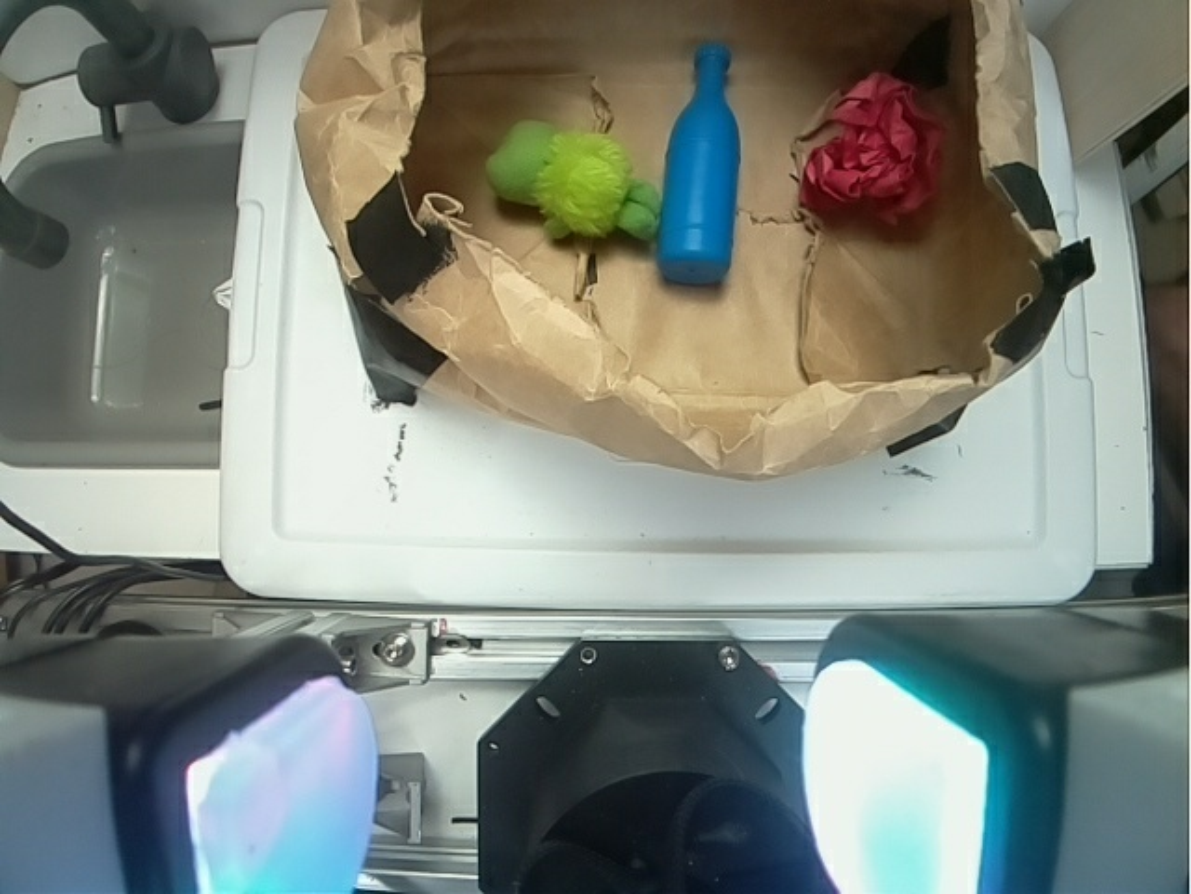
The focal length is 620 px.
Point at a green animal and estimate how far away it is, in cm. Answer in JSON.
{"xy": [574, 181], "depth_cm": 24.5}
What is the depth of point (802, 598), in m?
0.28
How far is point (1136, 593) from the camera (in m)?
0.28
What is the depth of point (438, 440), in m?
0.29
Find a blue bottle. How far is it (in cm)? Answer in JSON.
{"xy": [698, 166], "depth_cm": 26.1}
